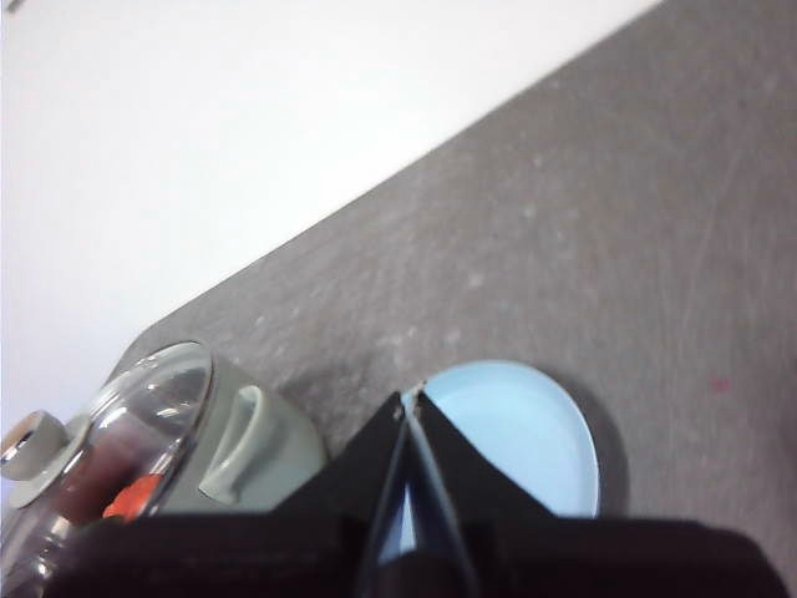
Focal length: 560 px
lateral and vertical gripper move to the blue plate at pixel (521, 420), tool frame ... Right by 7.5 cm, then down by 13.6 cm.
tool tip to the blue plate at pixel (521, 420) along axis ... 19.9 cm.
